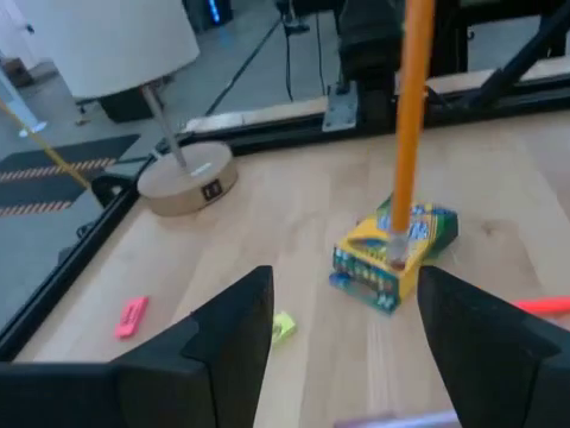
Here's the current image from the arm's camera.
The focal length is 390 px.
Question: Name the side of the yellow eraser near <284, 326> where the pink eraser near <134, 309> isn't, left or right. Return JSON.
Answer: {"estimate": "right"}

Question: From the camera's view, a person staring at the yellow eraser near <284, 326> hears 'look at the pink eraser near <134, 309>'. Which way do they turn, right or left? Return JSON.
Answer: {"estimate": "left"}

